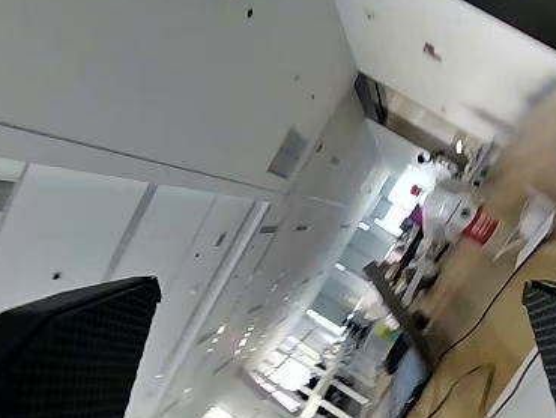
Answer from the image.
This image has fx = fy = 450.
(1) Which is closer: the point at (x=526, y=391), the point at (x=83, y=310)?
Solution: The nearer one is the point at (x=83, y=310).
(2) What's the distance from my viewpoint to the point at (x=493, y=340)?
Solution: 0.590 m from the camera.
(3) Where along the depth axis is the point at (x=48, y=307), counting from the camera?
Solution: I'd estimate 0.072 m.
(4) Which one is deeper in the image, the point at (x=80, y=358) or the point at (x=409, y=333)?
Solution: The point at (x=409, y=333) is further away.
(5) If you measured straight from the point at (x=48, y=307) to the point at (x=409, y=333) with a ruler, what would you get?
Solution: Best guess: 0.842 m.
(6) From this vantage point, how far off is the point at (x=102, y=417)?
Solution: 0.078 m, roughly.
